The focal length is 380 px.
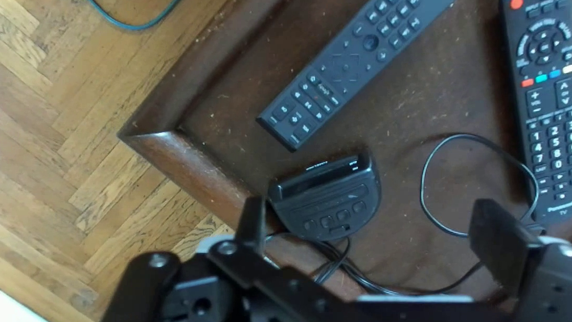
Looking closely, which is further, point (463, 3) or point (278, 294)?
point (463, 3)

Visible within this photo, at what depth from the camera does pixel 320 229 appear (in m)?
0.338

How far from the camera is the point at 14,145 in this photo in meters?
1.072

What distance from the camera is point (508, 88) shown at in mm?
328

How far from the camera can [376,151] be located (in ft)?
1.156

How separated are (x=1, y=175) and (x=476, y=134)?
124.2 centimetres

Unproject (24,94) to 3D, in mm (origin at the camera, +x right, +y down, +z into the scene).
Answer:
(-683, -173, 1020)

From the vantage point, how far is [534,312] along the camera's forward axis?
80 mm

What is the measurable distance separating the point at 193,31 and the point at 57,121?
451 millimetres

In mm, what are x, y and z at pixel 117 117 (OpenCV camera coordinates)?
(-450, -115, 1036)

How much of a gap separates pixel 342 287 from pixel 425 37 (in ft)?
0.808

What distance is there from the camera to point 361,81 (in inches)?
12.17

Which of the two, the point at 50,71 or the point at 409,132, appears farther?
the point at 50,71

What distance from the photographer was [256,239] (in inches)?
5.01

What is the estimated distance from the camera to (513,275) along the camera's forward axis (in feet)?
0.418

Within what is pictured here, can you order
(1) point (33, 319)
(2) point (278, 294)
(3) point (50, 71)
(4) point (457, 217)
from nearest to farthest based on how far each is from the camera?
(2) point (278, 294), (4) point (457, 217), (3) point (50, 71), (1) point (33, 319)

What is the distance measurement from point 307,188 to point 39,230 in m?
1.150

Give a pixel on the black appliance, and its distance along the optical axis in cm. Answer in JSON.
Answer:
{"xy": [323, 203], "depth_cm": 32.7}
